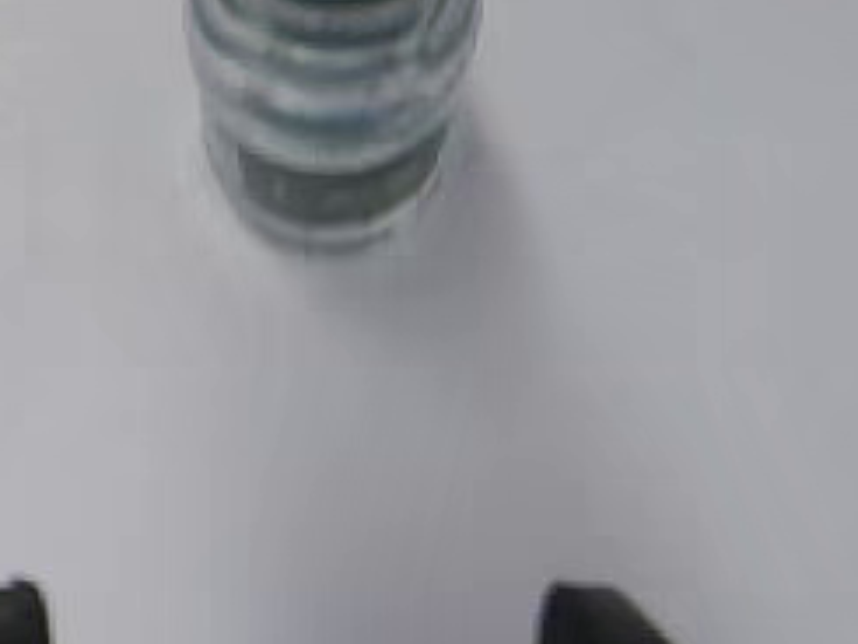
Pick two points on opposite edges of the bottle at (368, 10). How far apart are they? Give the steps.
Physical size ≈ 5.4 cm
Edges: (190, 10), (478, 10)
Size in the image = 478 - 190 = 288 px
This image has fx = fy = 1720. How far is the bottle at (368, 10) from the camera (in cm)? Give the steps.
Depth = focal length · physical size / size in the image = 1720 · 5.4 / 288 = 32.2 cm
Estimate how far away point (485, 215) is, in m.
0.431
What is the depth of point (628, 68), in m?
0.439
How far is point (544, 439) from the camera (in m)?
0.417
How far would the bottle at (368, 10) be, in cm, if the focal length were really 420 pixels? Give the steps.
Depth = focal length · physical size / size in the image = 420 · 5.4 / 288 = 7.9 cm
